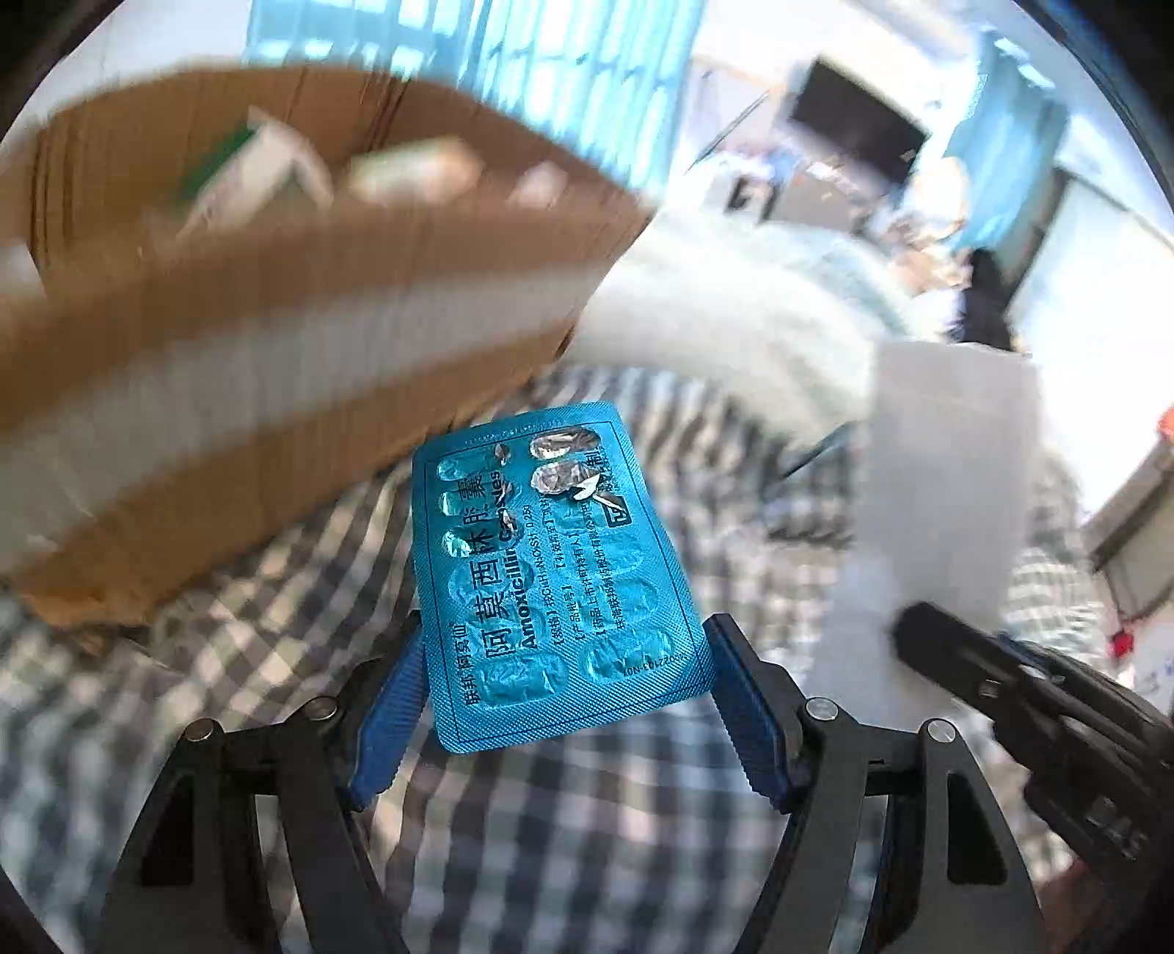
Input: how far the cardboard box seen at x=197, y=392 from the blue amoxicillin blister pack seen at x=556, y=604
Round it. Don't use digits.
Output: ten centimetres
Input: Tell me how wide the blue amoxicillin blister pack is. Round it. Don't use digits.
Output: seven centimetres
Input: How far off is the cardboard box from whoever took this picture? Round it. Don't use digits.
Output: six centimetres
